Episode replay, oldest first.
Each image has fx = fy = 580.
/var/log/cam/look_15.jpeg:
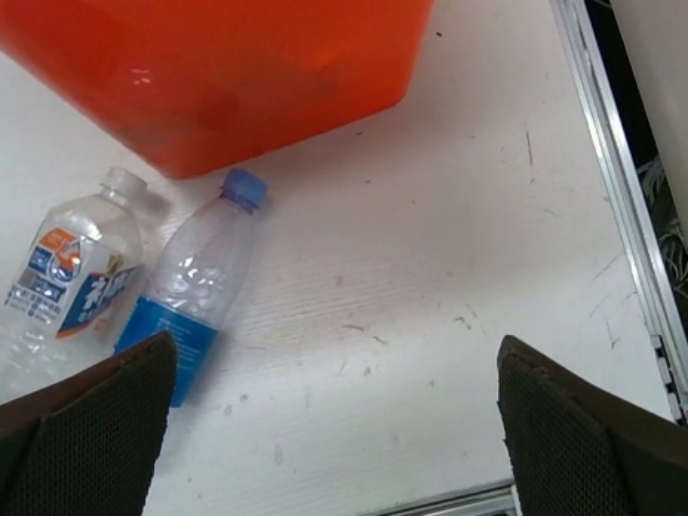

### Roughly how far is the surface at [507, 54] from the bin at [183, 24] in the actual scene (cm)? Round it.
32 centimetres

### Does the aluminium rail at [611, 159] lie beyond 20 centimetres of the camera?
yes

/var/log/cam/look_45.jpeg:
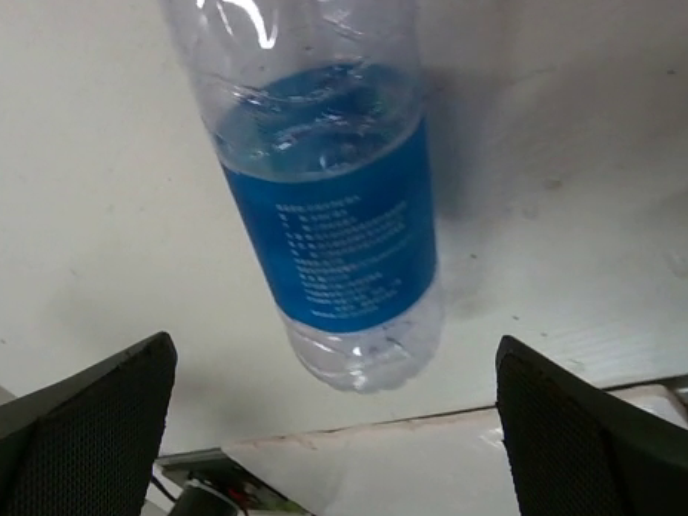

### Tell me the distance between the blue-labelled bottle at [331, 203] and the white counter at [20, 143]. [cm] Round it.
23 centimetres

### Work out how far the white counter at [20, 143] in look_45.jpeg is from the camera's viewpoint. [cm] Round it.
31 centimetres

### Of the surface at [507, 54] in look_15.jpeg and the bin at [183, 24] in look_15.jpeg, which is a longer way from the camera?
the surface at [507, 54] in look_15.jpeg

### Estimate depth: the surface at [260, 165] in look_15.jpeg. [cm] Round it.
49 centimetres

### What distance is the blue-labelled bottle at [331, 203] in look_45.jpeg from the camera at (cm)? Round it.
16 centimetres

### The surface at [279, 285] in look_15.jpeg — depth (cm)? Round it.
47 centimetres

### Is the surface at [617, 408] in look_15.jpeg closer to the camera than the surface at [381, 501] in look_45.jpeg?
yes

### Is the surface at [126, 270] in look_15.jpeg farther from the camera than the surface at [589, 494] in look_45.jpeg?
yes

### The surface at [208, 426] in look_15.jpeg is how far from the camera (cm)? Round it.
45 centimetres

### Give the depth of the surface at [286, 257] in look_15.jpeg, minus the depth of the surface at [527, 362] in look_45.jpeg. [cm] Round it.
35 centimetres

